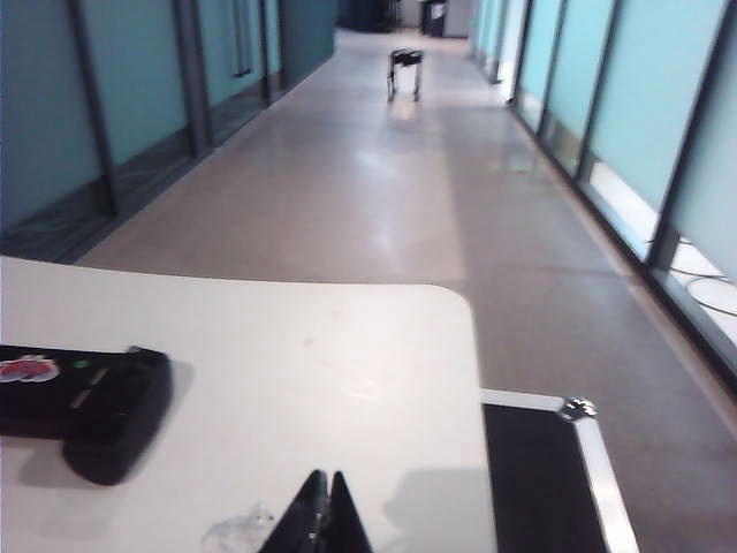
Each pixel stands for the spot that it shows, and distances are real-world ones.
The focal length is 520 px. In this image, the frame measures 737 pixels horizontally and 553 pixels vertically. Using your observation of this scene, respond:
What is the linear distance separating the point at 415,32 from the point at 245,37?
4.821 meters

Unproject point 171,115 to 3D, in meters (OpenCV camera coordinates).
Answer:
(-1.167, -0.909, 3.008)

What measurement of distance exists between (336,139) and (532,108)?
73.58 inches

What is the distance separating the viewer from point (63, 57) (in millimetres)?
2033

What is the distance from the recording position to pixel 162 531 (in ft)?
1.077

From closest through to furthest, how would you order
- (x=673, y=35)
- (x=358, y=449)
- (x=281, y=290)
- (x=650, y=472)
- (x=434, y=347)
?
1. (x=358, y=449)
2. (x=434, y=347)
3. (x=281, y=290)
4. (x=650, y=472)
5. (x=673, y=35)

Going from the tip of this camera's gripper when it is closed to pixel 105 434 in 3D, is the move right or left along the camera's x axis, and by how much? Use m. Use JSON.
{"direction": "left", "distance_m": 0.168}

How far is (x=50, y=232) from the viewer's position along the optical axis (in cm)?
202.7

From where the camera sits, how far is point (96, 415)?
0.358 metres

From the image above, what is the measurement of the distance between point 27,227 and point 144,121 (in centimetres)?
103.0

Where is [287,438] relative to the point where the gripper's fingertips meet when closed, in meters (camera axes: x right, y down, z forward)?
(-0.058, 0.087, 0.303)

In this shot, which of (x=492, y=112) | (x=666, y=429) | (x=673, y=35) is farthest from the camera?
(x=492, y=112)

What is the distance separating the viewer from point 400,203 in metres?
2.910

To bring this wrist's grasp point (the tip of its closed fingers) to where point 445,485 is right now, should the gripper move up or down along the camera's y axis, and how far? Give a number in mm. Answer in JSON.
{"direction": "down", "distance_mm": 110}

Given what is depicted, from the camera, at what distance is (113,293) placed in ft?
1.872

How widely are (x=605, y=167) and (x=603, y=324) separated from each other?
4.704ft

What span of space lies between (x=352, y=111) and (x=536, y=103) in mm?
1652

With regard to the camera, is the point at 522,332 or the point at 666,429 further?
the point at 522,332

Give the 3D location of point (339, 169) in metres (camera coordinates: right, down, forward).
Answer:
(-0.233, -0.680, 3.387)

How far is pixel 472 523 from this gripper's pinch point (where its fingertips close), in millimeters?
284

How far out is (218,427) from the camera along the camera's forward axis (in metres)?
0.406

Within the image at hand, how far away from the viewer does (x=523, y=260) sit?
2.337 metres

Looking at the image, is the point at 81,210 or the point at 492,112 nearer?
the point at 81,210

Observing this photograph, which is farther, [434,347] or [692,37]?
[692,37]

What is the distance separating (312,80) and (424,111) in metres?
1.727

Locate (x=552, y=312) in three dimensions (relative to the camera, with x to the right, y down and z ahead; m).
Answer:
(0.659, 0.141, 1.953)

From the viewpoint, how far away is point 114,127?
2431 mm
